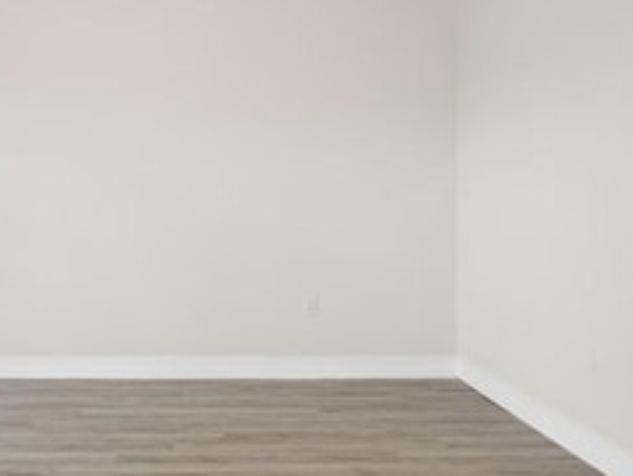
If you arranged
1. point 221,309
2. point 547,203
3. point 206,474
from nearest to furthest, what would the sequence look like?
point 206,474
point 547,203
point 221,309

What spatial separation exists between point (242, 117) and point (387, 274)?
139 cm

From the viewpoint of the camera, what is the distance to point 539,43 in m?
4.02

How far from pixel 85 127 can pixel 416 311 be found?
2465 mm

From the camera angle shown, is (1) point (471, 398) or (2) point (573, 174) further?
(1) point (471, 398)

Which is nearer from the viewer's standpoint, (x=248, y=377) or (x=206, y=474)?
(x=206, y=474)

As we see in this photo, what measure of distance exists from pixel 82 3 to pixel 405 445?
3223mm

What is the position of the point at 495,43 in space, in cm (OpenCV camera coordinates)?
(99, -114, 454)

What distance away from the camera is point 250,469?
11.0 feet

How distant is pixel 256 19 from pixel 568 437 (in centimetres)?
295

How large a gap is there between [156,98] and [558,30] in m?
2.35

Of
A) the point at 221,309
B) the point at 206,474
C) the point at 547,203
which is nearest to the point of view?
the point at 206,474

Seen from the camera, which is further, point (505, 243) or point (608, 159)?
point (505, 243)

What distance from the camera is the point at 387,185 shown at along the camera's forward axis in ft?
16.6

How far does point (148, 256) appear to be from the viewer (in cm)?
478

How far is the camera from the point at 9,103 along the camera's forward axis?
4.53m

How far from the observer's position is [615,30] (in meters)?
3.37

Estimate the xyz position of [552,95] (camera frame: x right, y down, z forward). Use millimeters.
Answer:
(1118, -712, 3922)

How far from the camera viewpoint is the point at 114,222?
186 inches

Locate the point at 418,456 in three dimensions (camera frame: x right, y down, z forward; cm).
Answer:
(43, 98, 366)

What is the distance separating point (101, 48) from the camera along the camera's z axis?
4.62 m

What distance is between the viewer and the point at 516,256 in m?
4.39

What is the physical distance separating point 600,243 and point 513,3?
4.87 feet
